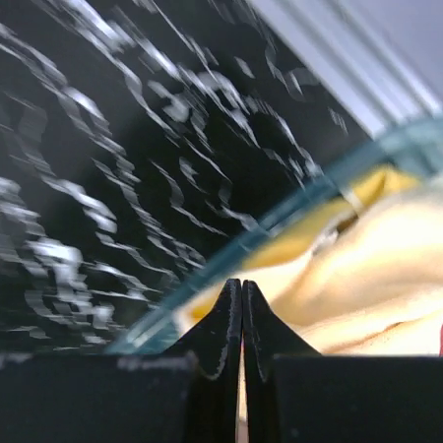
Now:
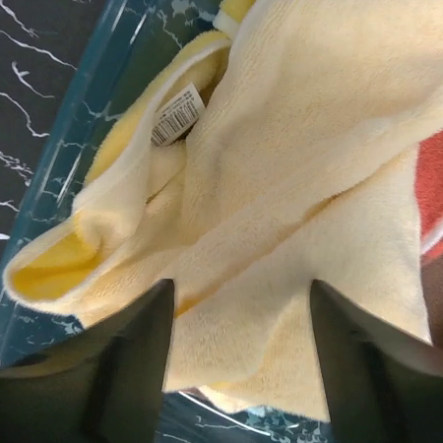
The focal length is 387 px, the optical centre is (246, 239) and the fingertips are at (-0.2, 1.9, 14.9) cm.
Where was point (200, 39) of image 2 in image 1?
[339, 205]
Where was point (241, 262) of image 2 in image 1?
[340, 345]
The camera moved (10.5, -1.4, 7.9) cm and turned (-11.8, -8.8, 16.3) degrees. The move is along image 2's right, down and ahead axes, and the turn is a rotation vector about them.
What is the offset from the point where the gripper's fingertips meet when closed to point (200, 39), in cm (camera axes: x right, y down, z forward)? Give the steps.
In image 1: (339, 205)
Lens distortion: small
Corrected for the turn = (339, 205) rotated by (11.8, 8.8, -16.3) degrees = (384, 82)
Disparity in x = 384 - 200 = 184 px
Pixels from centre = 384 - 246 = 138 px
Depth = (focal length * move right - pixels from centre * move ahead) / disparity = (387 * 10.5 - 138 * 7.9) / 184 = (4063.5 - 1090.2) / 184 = 2973.3 / 184 = 16.2 cm
Right of the camera = (x - centre x) * depth / focal length = (200 - 246) * 16.2 / 387 = -1.9 cm
Down from the camera = (y - centre y) * depth / focal length = (39 - 239) * 16.2 / 387 = -8.4 cm
From the fingertips = (right, down, depth) - fingertips = (-1.9, -8.4, 16.2) - (-0.2, 1.9, 14.9) = (-1.7, -10.3, 1.3) cm
Between the fingers? no
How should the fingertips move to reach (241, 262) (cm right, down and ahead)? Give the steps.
In image 1: (340, 345)
Lens distortion: small
Corrected for the turn = (340, 345) rotated by (11.8, 8.8, -16.3) degrees = (418, 227)
Disparity in x = 418 - 241 = 177 px
Pixels from centre = 418 - 246 = 172 px
Depth = (focal length * move right - pixels from centre * move ahead) / disparity = (387 * 10.5 - 172 * 7.9) / 177 = (4063.5 - 1358.8) / 177 = 2704.7 / 177 = 15.3 cm
Right of the camera = (x - centre x) * depth / focal length = (241 - 246) * 15.3 / 387 = -0.2 cm
Down from the camera = (y - centre y) * depth / focal length = (262 - 239) * 15.3 / 387 = 0.9 cm
From the fingertips = (right, down, depth) - fingertips = (-0.2, 0.9, 15.3) - (-0.2, 1.9, 14.9) = (0.0, -1.0, 0.4) cm
Between the fingers? maybe
